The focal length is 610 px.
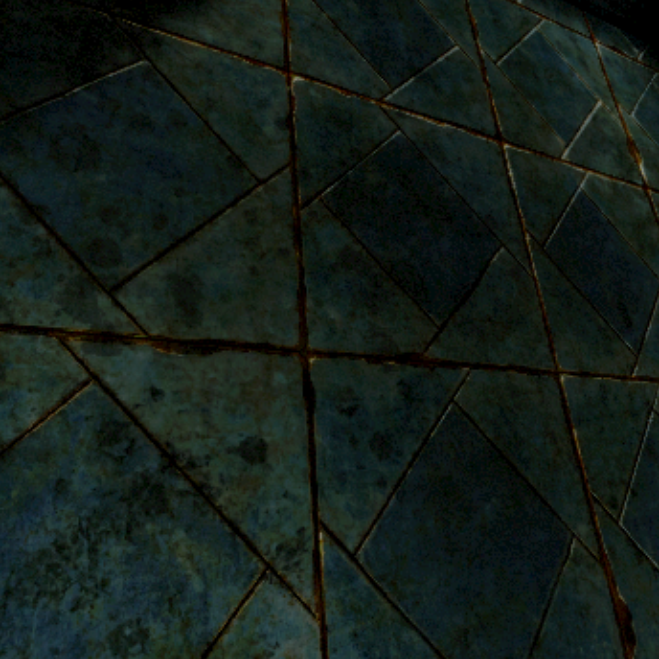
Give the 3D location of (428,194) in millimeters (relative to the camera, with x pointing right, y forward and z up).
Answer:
(492, 2962, 684)

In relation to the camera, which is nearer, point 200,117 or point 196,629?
point 196,629

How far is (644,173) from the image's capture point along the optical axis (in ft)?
13.6

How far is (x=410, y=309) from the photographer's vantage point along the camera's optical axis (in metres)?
2.66

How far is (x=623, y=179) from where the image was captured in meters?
3.97

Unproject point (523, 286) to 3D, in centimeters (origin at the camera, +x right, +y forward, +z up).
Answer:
(99, 309, 24)

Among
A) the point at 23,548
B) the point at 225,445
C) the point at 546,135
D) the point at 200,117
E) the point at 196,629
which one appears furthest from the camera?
the point at 546,135

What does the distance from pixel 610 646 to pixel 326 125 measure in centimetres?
247

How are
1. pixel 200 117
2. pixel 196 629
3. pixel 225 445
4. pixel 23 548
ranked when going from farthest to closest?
pixel 200 117
pixel 225 445
pixel 196 629
pixel 23 548

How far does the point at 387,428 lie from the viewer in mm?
2414

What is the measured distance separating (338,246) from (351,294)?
22 centimetres

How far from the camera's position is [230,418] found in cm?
212

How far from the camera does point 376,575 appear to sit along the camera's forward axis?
7.24 ft

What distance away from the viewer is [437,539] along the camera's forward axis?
237cm

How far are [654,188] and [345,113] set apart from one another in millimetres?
2534

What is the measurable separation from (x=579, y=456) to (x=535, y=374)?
41 centimetres

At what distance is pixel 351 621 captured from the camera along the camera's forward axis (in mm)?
2117

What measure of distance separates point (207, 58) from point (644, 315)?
2.78 m

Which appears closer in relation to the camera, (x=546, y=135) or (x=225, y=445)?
(x=225, y=445)

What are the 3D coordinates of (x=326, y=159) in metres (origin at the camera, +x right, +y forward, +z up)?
(-0.01, 2.70, 0.78)

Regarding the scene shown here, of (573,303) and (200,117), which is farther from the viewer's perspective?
(573,303)

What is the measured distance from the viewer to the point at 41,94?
6.96 feet

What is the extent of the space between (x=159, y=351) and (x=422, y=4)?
2.76m
